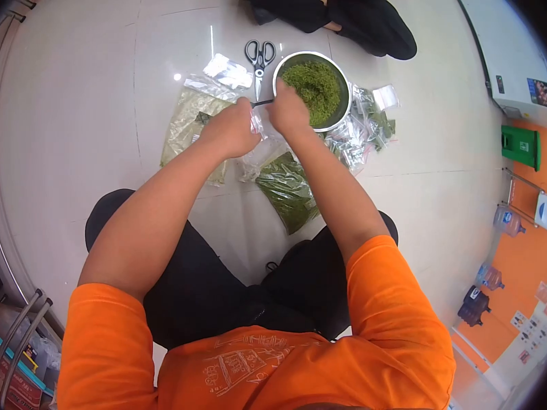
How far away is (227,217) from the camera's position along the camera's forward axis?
1.986ft

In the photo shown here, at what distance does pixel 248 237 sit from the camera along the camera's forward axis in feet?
2.091

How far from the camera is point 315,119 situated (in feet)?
1.818

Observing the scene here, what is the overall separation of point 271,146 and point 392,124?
0.479 meters

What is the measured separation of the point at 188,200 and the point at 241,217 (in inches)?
14.49

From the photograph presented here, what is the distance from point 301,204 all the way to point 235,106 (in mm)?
345

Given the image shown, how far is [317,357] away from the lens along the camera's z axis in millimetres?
188

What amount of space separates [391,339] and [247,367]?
166mm

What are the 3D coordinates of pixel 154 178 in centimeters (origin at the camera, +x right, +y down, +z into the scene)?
(-15.0, -3.5, 23.8)

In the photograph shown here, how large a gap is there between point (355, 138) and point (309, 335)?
565 millimetres

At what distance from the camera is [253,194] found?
0.609 metres

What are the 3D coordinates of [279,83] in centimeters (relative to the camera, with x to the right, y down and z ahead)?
(1.5, -26.4, 40.6)

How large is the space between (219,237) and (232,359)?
437 mm

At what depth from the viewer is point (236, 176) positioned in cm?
57.8

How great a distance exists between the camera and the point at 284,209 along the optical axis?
0.603 meters

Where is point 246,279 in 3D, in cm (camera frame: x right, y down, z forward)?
(-8.8, 25.1, 67.4)

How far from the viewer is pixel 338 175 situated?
0.334m

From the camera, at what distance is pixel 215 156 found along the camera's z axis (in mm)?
270
